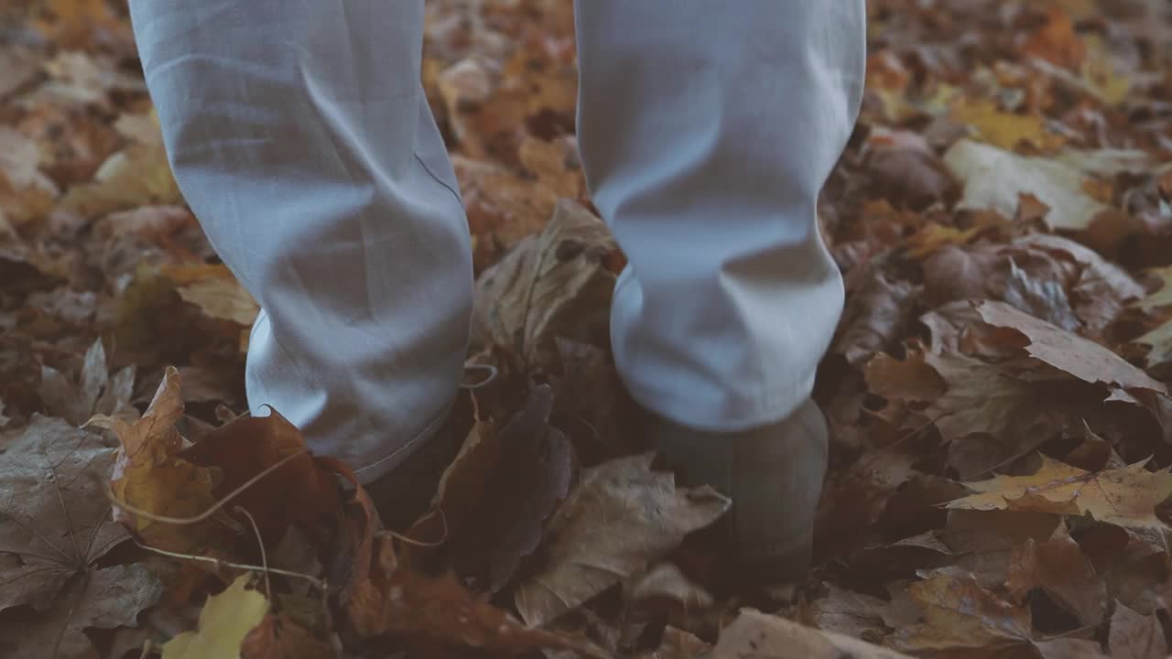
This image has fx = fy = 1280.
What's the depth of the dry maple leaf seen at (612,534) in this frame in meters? Approximately 0.738 metres
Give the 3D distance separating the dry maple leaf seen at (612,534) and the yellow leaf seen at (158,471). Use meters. Approximately 0.260 metres
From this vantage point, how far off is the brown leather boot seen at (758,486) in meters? Approximately 0.753 metres
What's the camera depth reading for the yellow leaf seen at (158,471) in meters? Approximately 0.724 metres
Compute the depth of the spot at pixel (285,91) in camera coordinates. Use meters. Approximately 0.657 metres
